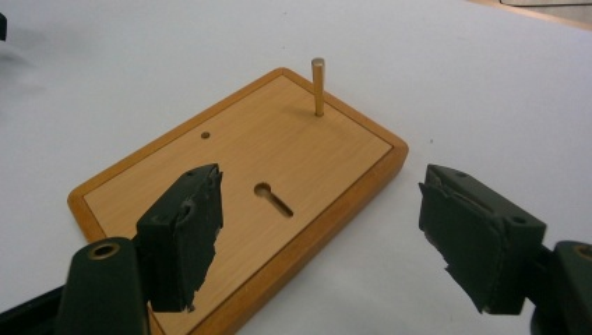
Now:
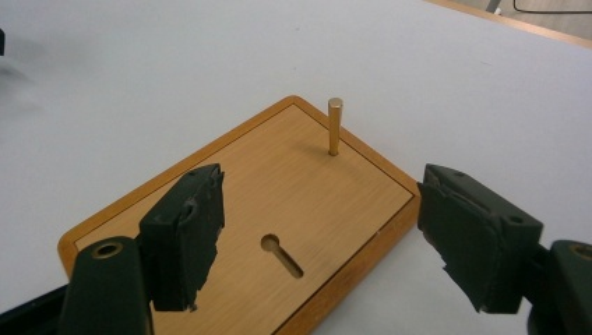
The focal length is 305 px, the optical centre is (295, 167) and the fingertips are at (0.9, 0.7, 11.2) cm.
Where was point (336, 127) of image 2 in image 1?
[320, 90]
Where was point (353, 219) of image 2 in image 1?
[338, 168]
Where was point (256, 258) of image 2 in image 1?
[249, 203]
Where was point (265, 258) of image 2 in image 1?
[258, 203]
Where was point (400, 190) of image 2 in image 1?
[380, 143]
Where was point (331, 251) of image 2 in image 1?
[318, 195]
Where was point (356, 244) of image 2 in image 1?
[341, 188]
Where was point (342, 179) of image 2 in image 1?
[328, 135]
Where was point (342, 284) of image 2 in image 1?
[329, 220]
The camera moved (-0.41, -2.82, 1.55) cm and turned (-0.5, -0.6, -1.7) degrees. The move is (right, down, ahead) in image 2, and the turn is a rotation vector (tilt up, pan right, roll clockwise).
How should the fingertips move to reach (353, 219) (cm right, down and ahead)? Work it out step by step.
Same point in image 1: (338, 168)
Lens distortion: small
With the camera's turn undone = (338, 168) rotated by (0.5, 0.6, 1.7) degrees = (341, 167)
Disparity in y = 167 - 219 = -52 px
Pixels from centre = 167 - 167 = 0 px
Depth = (focal length * move down - pixels from centre * move ahead) / disparity = (305 * (-2.82) - 0 * 1.55) / (-52) = (-860.1 - 0) / (-52) = -860.1 / (-52) = 16.5 cm
Right of the camera = (x - centre x) * depth / focal length = (353 - 295) * 16.5 / 305 = 3.1 cm
Down from the camera = (y - centre y) * depth / focal length = (219 - 167) * 16.5 / 305 = 2.8 cm
Offset = (right, down, depth) - fingertips = (3.1, 2.8, 16.5) - (0.9, 0.7, 11.2) = (2.2, 2.1, 5.3) cm
Is that point where the fingertips would close? no
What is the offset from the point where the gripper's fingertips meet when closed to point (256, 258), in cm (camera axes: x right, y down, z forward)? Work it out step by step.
Same point in image 1: (249, 203)
Lens distortion: small
With the camera's turn undone = (249, 203) rotated by (0.5, 0.6, 1.7) degrees = (251, 199)
Disparity in y = 199 - 258 = -59 px
Pixels from centre = 199 - 167 = 32 px
Depth = (focal length * move down - pixels from centre * move ahead) / disparity = (305 * (-2.82) - 32 * 1.55) / (-59) = (-860.1 - 49.6) / (-59) = -909.7 / (-59) = 15.4 cm
Right of the camera = (x - centre x) * depth / focal length = (256 - 295) * 15.4 / 305 = -2.0 cm
Down from the camera = (y - centre y) * depth / focal length = (258 - 167) * 15.4 / 305 = 4.6 cm
Offset = (right, down, depth) - fingertips = (-2.0, 4.6, 15.4) - (0.9, 0.7, 11.2) = (-2.9, 3.9, 4.2) cm
Is that point where the fingertips would close? no
